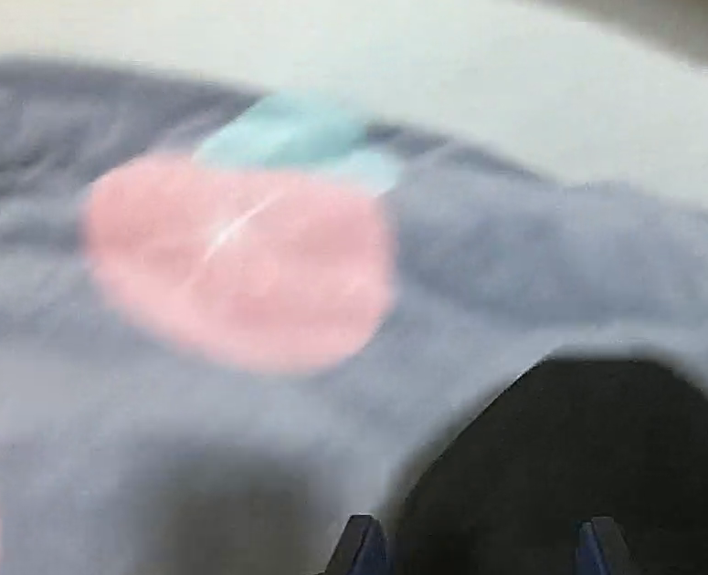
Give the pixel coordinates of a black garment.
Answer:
(608, 489)

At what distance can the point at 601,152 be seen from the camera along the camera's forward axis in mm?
517

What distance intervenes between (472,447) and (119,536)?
0.180 m

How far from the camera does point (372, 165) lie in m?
0.409

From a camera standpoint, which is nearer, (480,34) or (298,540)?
(298,540)

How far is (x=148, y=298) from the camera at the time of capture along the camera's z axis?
31.1 centimetres

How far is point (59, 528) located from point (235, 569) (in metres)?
0.083

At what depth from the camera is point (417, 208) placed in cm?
38.8

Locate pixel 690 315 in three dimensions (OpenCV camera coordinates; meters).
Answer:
(0.264, 0.015, 0.393)

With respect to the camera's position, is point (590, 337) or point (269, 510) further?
point (590, 337)

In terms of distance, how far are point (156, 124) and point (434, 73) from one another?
230mm

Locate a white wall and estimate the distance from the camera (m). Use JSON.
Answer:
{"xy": [406, 5], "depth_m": 0.419}

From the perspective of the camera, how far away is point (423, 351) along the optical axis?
1.083 feet

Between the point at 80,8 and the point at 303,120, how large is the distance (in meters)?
0.222

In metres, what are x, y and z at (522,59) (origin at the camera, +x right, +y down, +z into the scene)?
(0.135, -0.205, 0.454)

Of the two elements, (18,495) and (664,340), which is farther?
(664,340)

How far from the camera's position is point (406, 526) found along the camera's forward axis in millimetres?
244

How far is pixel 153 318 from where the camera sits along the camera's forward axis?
0.302m

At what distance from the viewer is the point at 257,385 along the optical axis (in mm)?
287
